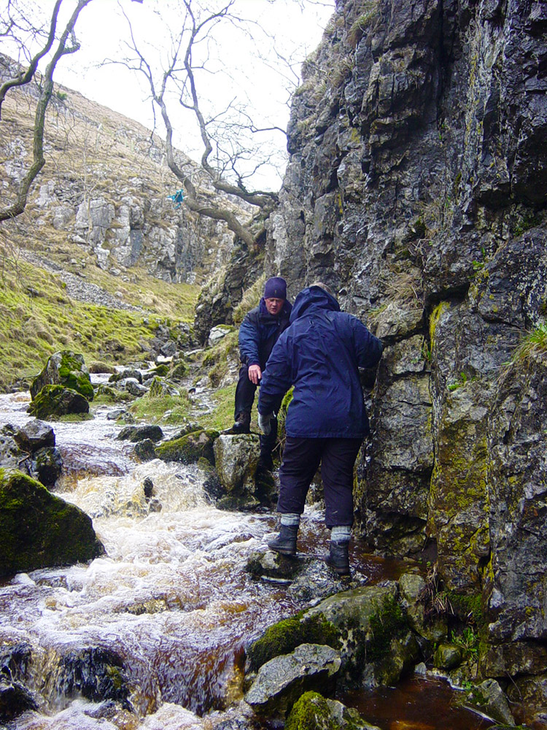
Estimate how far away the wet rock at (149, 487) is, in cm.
794.1
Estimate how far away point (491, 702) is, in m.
3.369
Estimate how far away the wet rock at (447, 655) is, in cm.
388.7
